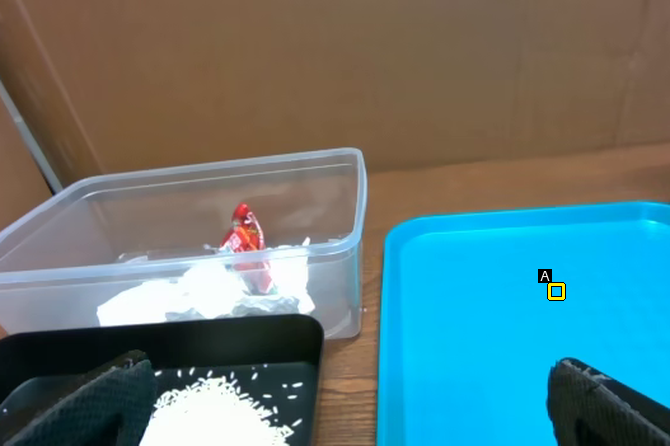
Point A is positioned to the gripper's right.
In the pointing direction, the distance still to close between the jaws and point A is twenty-two centimetres.
